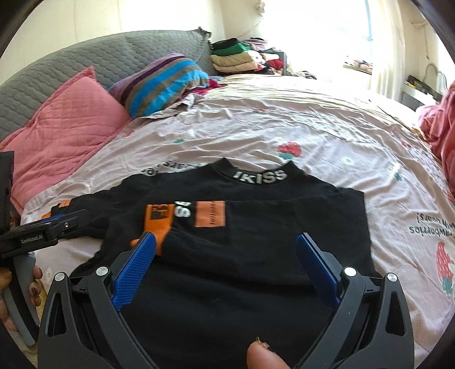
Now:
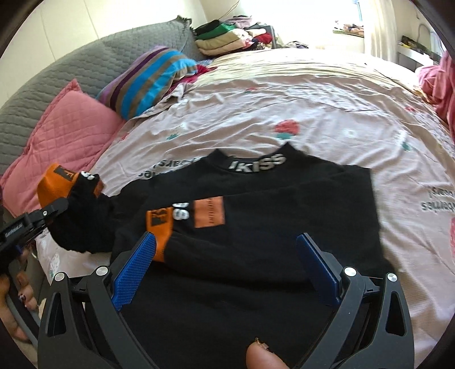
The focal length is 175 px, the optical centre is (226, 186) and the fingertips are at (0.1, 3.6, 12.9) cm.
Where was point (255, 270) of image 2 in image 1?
[252, 270]
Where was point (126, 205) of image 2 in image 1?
[124, 196]
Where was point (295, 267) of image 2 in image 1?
[290, 271]
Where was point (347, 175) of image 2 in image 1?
[343, 196]
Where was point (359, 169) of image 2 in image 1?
[354, 191]
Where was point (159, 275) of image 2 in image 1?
[153, 268]
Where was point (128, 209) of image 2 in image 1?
[127, 200]
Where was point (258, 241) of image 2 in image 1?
[256, 244]
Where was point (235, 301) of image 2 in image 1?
[230, 299]
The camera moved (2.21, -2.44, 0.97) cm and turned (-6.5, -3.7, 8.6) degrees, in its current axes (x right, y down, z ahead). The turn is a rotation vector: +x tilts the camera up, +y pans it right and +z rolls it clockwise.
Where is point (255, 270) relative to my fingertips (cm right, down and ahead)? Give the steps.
In image 1: (252, 270)
Lens distortion: small
With the camera's turn undone = (252, 270) rotated by (6.5, 3.7, -8.6) degrees = (273, 242)
Shift in y = 242 − 270 = -28 px
Pixels from centre = 242 − 186 = 56 px
Depth = (focal length × move down − pixels from centre × move ahead) / shift = (175 × (-2.44) − 56 × 0.97) / (-28) = (-427 − 54.32) / (-28) = -481.32 / (-28) = 17.2 cm
Right of the camera ≈ 3.1 cm
Down from the camera ≈ 9.1 cm
From the fingertips = (right, down, depth) − fingertips = (3.1, 9.1, 17.2) − (0.1, 3.6, 12.9) = (3.0, 5.5, 4.3) cm
Between the fingers? no
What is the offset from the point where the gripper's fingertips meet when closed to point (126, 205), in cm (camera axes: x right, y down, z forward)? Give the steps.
In image 1: (124, 196)
Lens distortion: large, but it has little effect on this depth
With the camera's turn undone = (124, 196) rotated by (6.5, 3.7, -8.6) degrees = (140, 190)
Shift in y = 190 − 205 = -15 px
Pixels from centre = 190 − 186 = 4 px
Depth = (focal length × move down − pixels from centre × move ahead) / shift = (175 × (-2.44) − 4 × 0.97) / (-15) = (-427 − 3.88) / (-15) = -430.88 / (-15) = 28.7 cm
Right of the camera ≈ -18.7 cm
Down from the camera ≈ 3.5 cm
From the fingertips = (right, down, depth) − fingertips = (-18.7, 3.5, 28.7) − (0.1, 3.6, 12.9) = (-18.8, -0.1, 15.8) cm
Between the fingers? no
